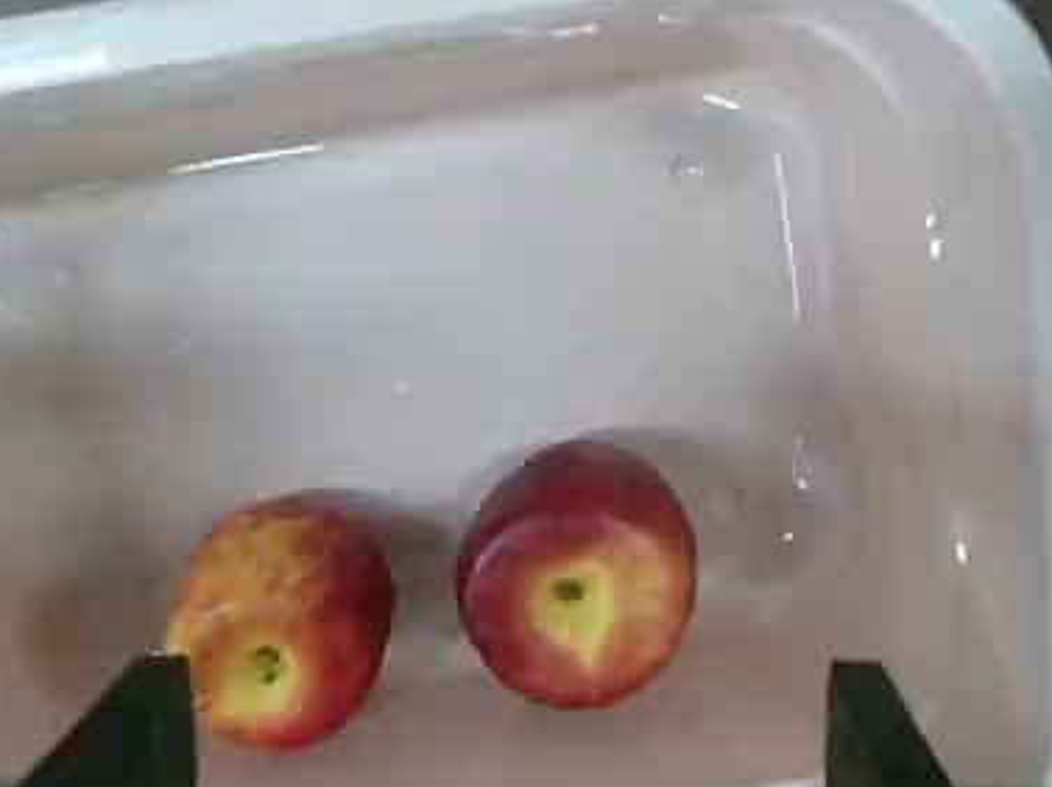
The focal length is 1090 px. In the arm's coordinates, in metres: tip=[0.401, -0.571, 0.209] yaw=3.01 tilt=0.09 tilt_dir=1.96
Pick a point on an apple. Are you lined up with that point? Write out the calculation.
Apple: pixel (579, 559)
Where the gripper would land: (530, 349)
Gap right in the image ≈ 0.013 m
Gap up in the image ≈ -0.045 m
Image right, in the arm's axes = (cos(yaw), sin(yaw)) = (cos(3.01), sin(3.01)) = (-0.991, 0.131)
Image up, in the arm's axes = (-sin(yaw), cos(yaw)) = (-0.131, -0.991)
Move = gap right × image right + gap up × image up = 0.013 × (-0.991, 0.131) + (-0.045) × (-0.131, -0.991) = (-0.007, 0.046) m
Target = tip + move = (0.401, -0.571) + (-0.007, 0.046) = (0.394, -0.525) m
Length of the move = √((-0.007)² + 0.046²) = 0.047 m
Lined up (within 0.02 m)? 0.047 ≥ 0.02, so no
